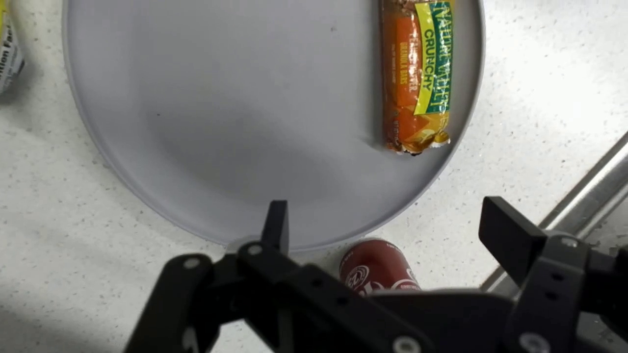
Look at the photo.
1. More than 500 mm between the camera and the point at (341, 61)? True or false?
False.
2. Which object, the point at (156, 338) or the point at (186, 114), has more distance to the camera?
The point at (186, 114).
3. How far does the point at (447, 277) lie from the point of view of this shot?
Approx. 314 mm.
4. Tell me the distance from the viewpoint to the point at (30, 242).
Approx. 276 mm.
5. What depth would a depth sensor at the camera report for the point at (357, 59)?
Approx. 243 mm.
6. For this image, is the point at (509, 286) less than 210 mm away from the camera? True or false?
False.
